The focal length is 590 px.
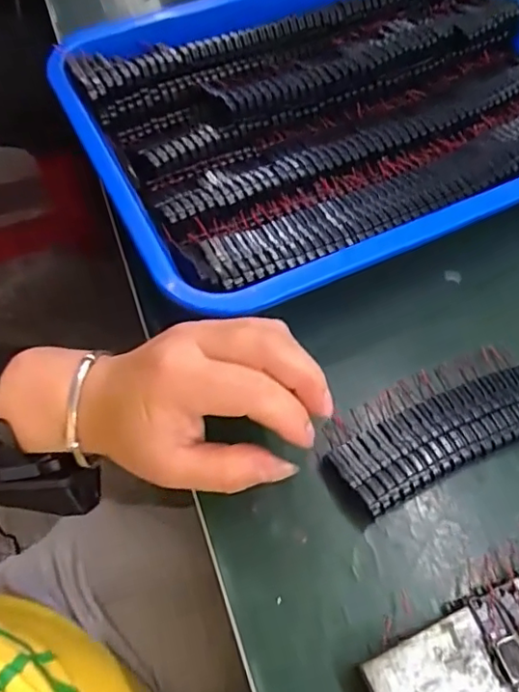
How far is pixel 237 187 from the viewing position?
368mm

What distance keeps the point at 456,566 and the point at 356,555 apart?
0.049m

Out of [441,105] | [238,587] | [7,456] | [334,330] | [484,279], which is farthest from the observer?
[441,105]

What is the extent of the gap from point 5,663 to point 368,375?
0.236 meters

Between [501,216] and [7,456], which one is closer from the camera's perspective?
[7,456]

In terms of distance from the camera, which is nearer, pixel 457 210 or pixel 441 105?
pixel 457 210

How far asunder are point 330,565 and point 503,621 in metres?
0.078

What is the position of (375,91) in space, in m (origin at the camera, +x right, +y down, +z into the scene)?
(0.083, -0.182, 0.425)

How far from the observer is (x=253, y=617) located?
0.897 ft

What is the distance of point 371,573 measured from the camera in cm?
28.3

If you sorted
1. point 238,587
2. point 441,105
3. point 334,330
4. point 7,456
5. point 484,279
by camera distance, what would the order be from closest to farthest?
point 238,587 → point 7,456 → point 334,330 → point 484,279 → point 441,105

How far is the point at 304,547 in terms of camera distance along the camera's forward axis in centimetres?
28.9

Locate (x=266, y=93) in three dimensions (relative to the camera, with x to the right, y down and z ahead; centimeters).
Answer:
(0.5, -16.2, 38.0)

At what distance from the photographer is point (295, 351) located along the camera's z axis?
0.865 feet

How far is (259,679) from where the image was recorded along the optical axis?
0.260 metres

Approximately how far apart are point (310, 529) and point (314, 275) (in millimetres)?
131

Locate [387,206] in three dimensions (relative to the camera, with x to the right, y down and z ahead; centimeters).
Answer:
(7.8, -8.5, 36.2)

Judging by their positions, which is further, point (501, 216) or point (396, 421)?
point (501, 216)

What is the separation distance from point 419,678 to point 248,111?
0.331m

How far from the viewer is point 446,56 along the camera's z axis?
437 mm

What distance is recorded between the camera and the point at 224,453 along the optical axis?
26.3 centimetres

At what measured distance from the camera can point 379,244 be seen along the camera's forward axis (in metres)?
0.328

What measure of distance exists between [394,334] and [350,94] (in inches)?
7.12
